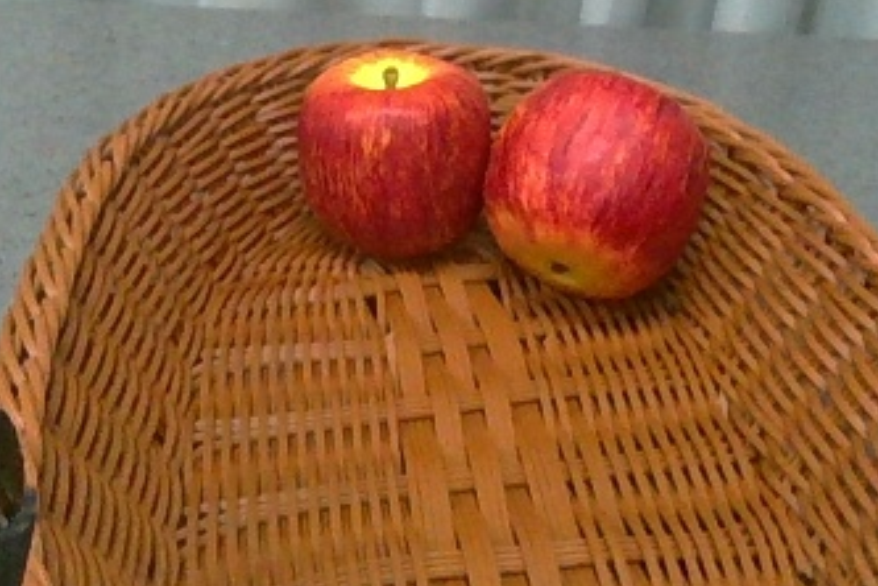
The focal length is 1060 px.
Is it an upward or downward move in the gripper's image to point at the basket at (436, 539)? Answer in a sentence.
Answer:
That's a move down.
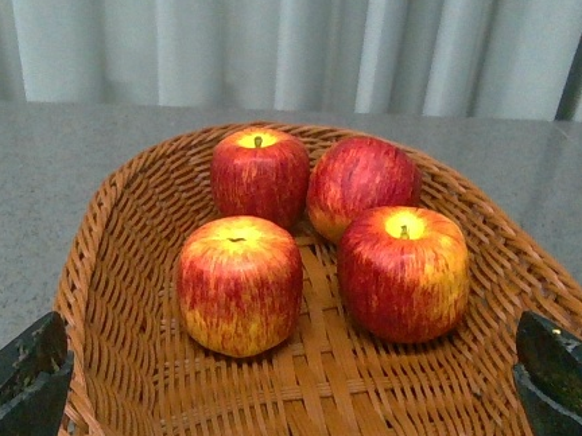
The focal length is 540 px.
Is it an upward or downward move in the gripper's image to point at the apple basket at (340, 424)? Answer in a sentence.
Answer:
That's a move down.
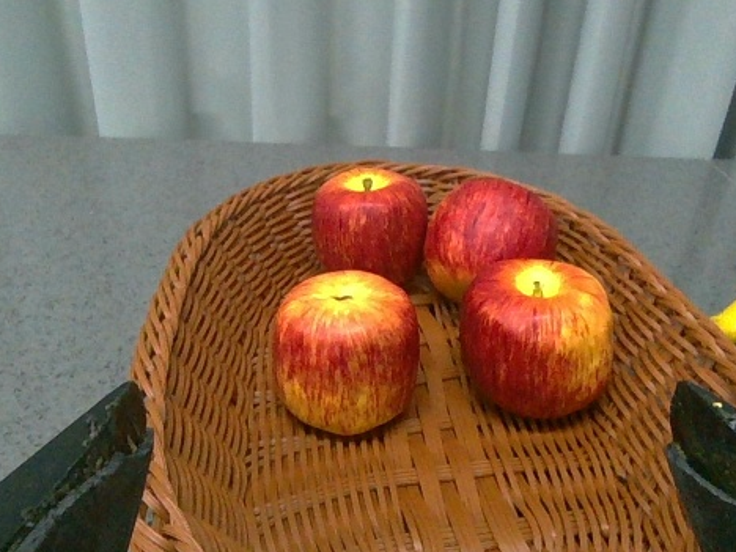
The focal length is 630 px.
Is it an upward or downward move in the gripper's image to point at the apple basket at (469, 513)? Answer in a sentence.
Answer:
That's a move down.
